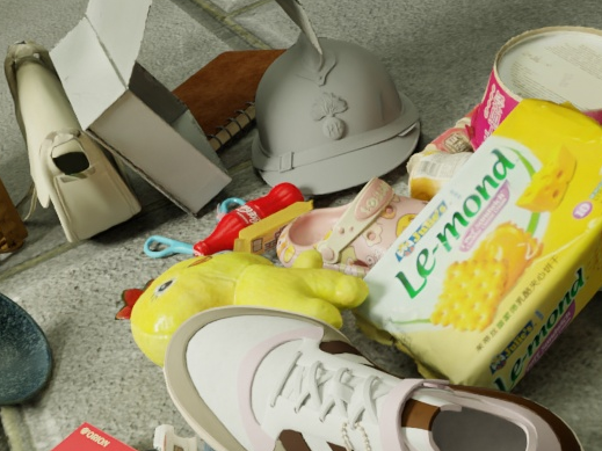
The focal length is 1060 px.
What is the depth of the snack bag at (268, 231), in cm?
97.7
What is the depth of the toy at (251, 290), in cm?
82.2
